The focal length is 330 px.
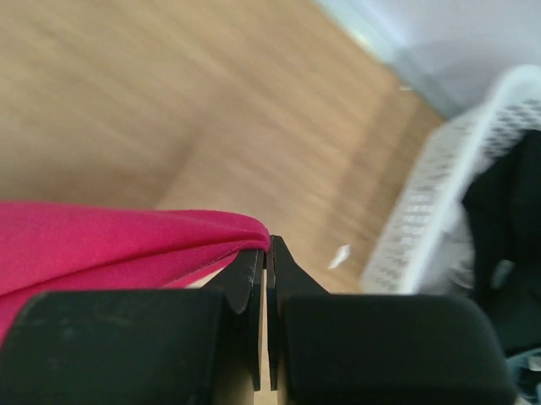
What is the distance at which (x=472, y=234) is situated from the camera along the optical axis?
320mm

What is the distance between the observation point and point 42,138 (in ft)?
0.82

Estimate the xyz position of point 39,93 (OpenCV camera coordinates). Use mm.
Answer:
(-175, -82, 246)

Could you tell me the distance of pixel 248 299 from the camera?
0.251 ft

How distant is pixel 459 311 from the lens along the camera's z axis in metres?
0.03

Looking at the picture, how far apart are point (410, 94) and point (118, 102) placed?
28.4 centimetres

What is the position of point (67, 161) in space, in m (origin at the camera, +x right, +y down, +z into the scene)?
(-0.160, -0.032, 0.257)

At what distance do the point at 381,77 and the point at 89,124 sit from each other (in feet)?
0.90

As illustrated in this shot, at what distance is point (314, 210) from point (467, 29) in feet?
0.69

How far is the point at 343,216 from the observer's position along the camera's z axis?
0.34m

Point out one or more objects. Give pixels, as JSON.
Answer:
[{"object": "cloth", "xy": [110, 235]}]

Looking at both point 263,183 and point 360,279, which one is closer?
point 263,183

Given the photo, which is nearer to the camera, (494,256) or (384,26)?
(494,256)

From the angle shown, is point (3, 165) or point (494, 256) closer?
point (3, 165)

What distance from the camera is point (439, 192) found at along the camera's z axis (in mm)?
247

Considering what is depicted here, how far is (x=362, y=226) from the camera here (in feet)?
1.13

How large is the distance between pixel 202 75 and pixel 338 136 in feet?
0.46

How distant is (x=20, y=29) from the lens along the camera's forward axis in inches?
9.39
